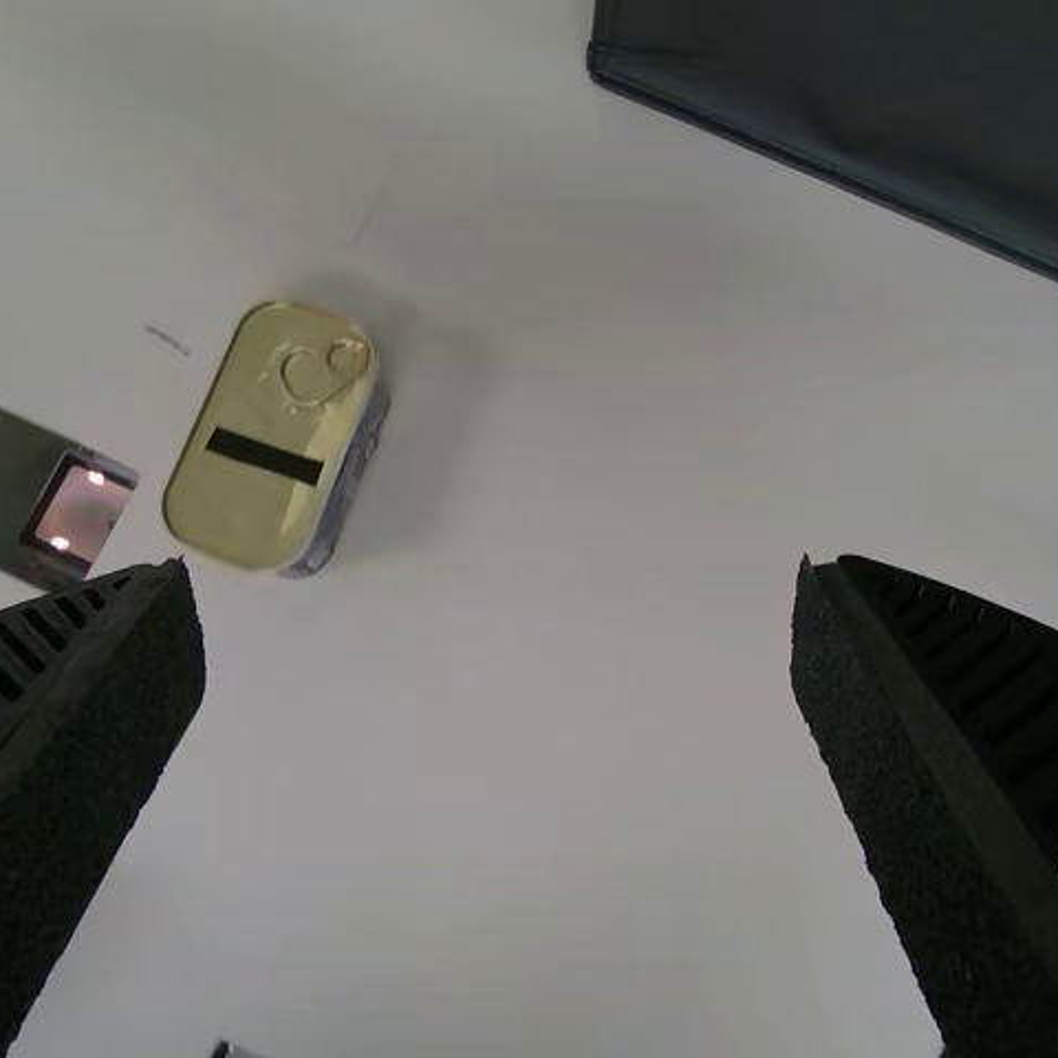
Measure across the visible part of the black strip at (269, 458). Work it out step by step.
Actual span ≈ 4.3 cm
Edge pixels: (211, 438), (321, 476)
Span in the image = √((321 - 211)² + (476 - 438)²) = 116 px
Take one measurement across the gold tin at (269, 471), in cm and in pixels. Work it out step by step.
Actual span ≈ 10.0 cm
Edge pixels: (231, 563), (335, 315)
Span in the image = √((335 - 231)² + (563 - 315)²) = 269 px
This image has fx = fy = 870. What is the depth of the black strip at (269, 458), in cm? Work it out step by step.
Depth = focal length × actual span / span in the image = 870 × 4.3 / 116 = 32.2 cm
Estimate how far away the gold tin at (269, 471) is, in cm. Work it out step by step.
Depth = focal length × actual span / span in the image = 870 × 10.0 / 269 = 32.3 cm
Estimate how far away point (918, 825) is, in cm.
7.8
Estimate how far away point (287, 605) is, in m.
0.353
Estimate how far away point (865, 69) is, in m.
0.336
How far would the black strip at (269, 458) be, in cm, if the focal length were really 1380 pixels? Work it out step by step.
Depth = focal length × actual span / span in the image = 1380 × 4.3 / 116 = 51.2 cm
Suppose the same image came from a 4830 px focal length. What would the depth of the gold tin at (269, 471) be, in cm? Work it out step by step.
Depth = focal length × actual span / span in the image = 4830 × 10.0 / 269 = 179.6 cm
